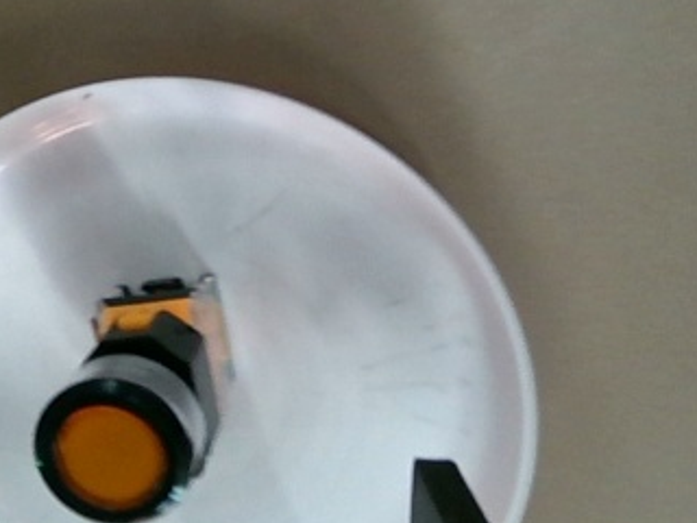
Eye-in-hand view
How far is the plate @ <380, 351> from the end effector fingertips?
0.086m, roughly.

